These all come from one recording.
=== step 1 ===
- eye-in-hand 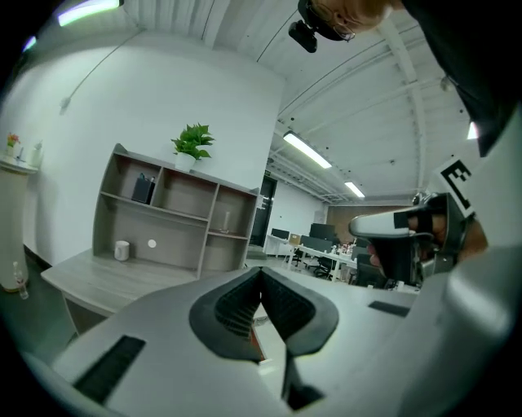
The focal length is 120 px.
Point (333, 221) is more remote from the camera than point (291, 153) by 225.9 cm.
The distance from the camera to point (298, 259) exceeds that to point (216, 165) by 285.0 cm.
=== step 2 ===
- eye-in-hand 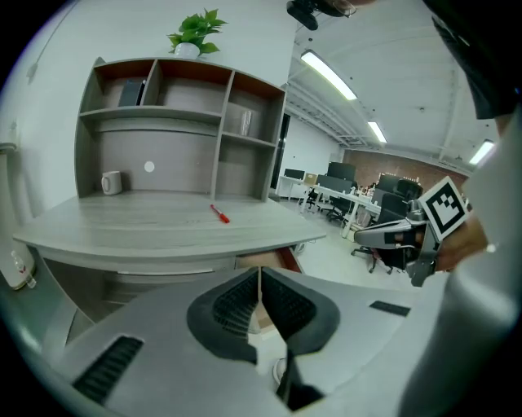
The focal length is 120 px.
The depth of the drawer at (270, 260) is 39.4 cm.
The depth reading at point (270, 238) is 29.2 cm.
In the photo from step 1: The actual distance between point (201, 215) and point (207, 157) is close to 37.3 cm.
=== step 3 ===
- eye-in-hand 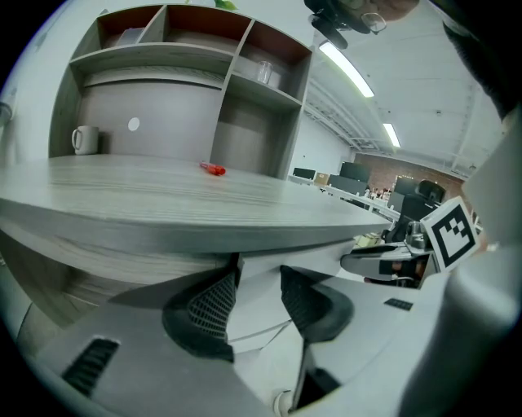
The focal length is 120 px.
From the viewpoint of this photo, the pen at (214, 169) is 13.7 cm away.
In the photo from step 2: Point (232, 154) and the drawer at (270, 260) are 50.5 cm apart.
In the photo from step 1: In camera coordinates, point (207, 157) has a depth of 72.7 cm.
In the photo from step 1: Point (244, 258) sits 72.9 cm from the camera.
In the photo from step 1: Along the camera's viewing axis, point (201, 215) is 71.3 cm out.
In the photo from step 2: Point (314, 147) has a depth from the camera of 391.4 cm.
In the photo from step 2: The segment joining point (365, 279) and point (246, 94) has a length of 196.7 cm.
